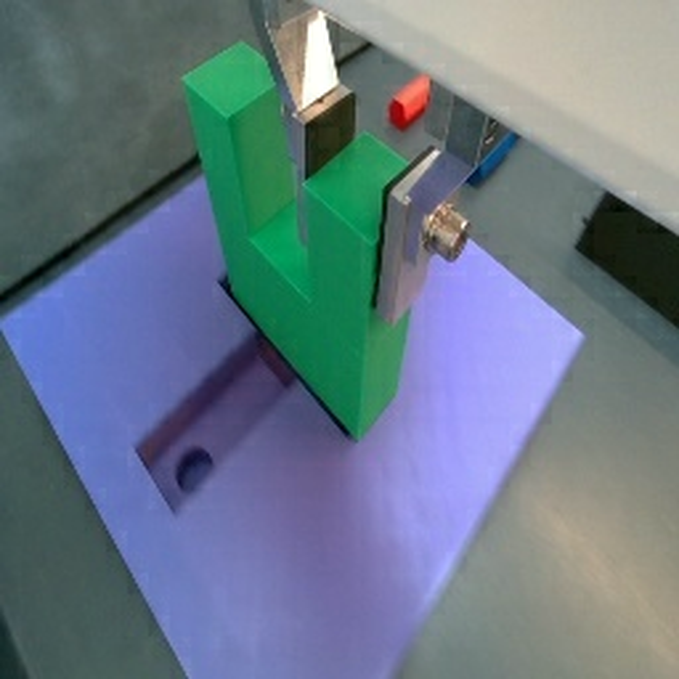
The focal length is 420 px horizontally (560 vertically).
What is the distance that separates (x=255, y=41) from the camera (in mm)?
382

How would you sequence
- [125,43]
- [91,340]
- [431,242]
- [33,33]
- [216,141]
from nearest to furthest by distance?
[431,242] → [216,141] → [91,340] → [33,33] → [125,43]

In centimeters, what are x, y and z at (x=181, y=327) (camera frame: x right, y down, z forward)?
(-8.1, -0.6, 22.4)

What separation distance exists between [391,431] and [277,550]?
68mm

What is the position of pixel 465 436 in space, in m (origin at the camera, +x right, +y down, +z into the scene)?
(0.066, 0.035, 0.204)

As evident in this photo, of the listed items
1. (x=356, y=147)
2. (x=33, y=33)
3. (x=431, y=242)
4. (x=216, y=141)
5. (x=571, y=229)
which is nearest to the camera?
(x=431, y=242)

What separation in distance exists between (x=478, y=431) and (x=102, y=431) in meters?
0.183

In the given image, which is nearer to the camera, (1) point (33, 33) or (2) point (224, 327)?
(2) point (224, 327)

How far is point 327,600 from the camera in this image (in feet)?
0.559

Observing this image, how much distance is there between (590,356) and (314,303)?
0.231 meters

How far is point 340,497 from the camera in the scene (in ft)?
0.620

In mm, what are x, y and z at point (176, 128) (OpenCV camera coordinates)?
(-131, -135, 348)

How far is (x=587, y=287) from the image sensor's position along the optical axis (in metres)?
0.324

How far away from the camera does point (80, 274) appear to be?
0.237 m

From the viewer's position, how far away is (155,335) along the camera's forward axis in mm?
222

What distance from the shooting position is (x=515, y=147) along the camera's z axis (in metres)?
0.397

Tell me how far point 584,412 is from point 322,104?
0.242 meters

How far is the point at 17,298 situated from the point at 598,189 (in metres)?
0.482

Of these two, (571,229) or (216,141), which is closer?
(216,141)

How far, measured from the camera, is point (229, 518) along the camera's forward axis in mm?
183

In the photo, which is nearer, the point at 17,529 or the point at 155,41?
the point at 17,529

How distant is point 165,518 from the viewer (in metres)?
0.181

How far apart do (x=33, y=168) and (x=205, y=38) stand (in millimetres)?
160
